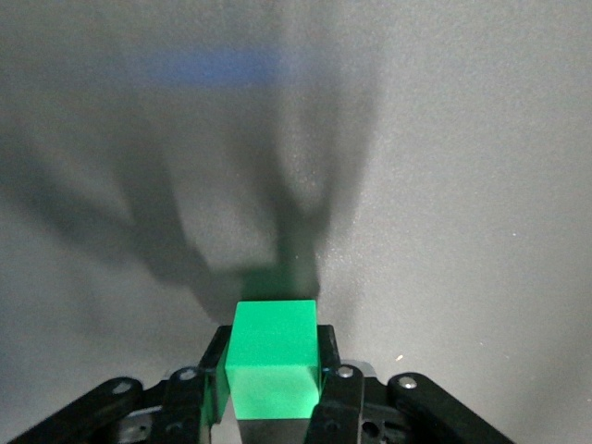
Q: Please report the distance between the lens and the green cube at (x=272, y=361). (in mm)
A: 131 mm
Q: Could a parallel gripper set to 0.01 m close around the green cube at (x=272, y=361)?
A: nope
